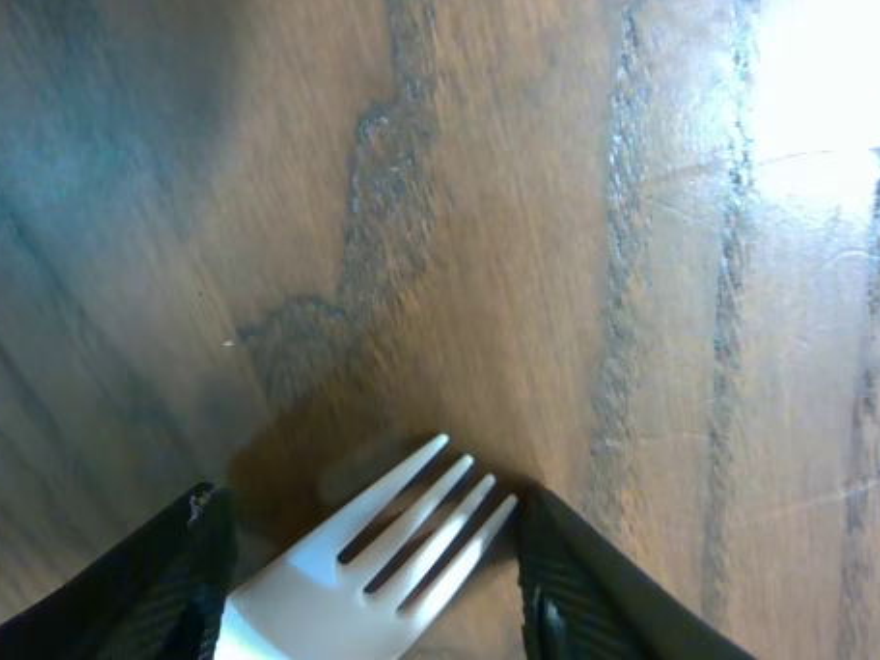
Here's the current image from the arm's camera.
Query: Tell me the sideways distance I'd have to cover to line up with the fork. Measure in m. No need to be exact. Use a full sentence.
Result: To be in line with the fork, the fingertips should slide 0.01 m left.
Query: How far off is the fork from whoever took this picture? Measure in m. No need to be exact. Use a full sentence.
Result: The depth of the fork is 0.09 m.
